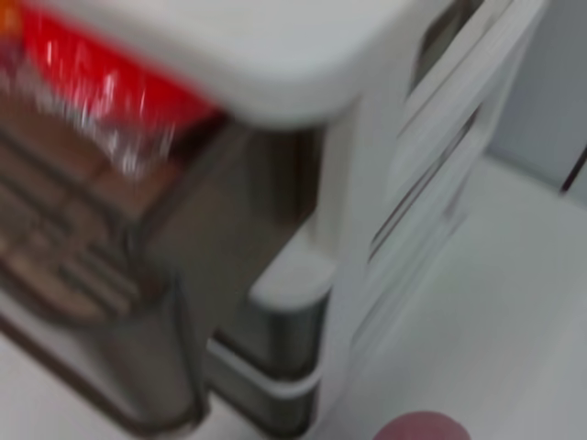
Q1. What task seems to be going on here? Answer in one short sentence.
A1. The robot seems to be putting something into an open drawer or taking something out of it.

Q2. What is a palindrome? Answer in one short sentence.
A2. A palindrome is a word or phrase that reads the same forwards and backwards.

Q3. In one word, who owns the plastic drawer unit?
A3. Unknown

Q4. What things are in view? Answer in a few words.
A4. White drawer unit, open see-through drawer, red item, clear plastic wrapping, pink rounded object, white surface.

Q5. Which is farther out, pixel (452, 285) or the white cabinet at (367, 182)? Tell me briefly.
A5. Pixel (452, 285).

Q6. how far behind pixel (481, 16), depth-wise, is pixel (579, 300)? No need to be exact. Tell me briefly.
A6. 6 inches more distance.

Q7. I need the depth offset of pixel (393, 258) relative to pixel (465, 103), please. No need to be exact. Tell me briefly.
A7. Roughly 2 inches farther from the camera.

